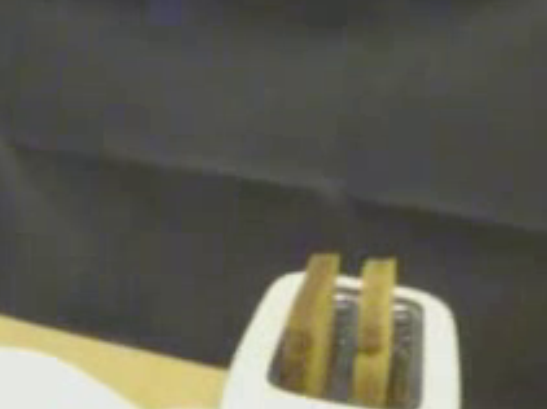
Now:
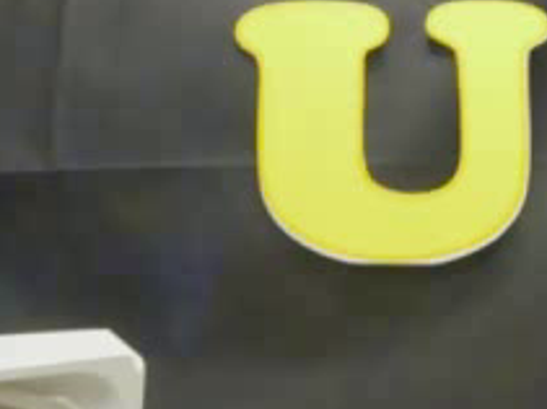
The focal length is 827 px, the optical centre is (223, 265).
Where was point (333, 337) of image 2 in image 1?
[340, 13]
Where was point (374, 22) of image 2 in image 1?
out of view
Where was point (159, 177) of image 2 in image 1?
out of view
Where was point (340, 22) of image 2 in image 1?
out of view
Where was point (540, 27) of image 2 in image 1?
out of view
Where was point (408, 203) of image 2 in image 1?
out of view
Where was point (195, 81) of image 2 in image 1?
out of view
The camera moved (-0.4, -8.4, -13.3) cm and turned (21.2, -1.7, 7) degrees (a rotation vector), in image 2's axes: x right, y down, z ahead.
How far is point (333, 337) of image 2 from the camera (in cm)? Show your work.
In image 1: (340, 13)
Lens distortion: too large to triangulate
Depth by eye ≈ 93.3 cm
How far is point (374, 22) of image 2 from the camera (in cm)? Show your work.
In image 1: out of view, so can't triangulate
Depth by eye ≈ 92.6 cm
